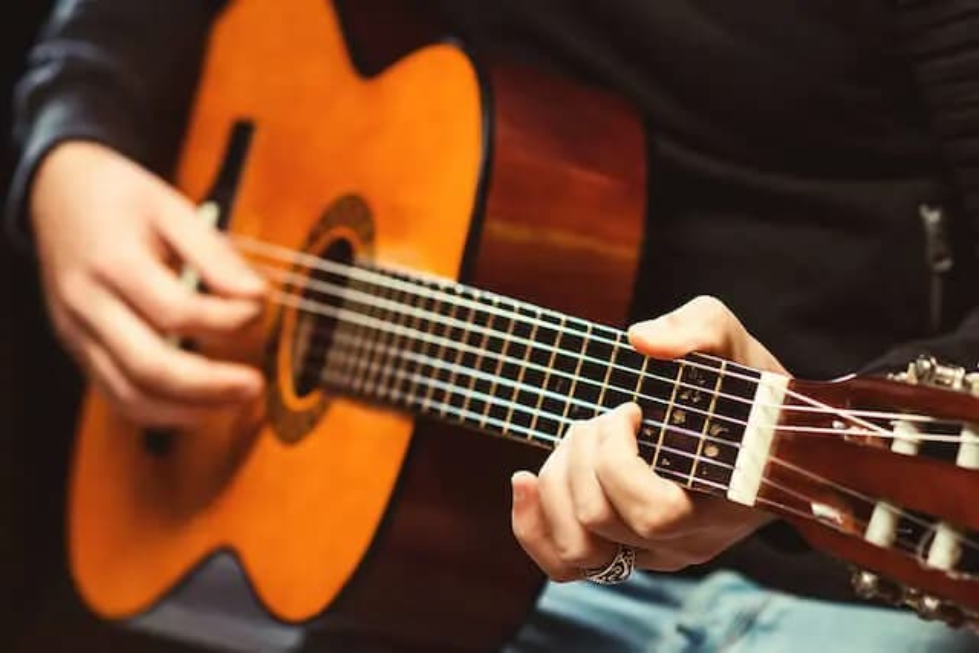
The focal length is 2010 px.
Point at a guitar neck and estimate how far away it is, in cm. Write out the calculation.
Position in the image: (534, 372)
Opposite edges: (309, 289), (768, 436)
Size in pixels = sqrt((768 - 309)**2 + (436 - 289)**2) = 482 px
Actual size ~ 30.0 cm
Distance from the camera = focal length * actual size / size in pixels = 2010 * 30.0 / 482 = 125.1 cm
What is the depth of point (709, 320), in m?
1.14
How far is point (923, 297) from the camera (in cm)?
131.4
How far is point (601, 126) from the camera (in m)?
1.45
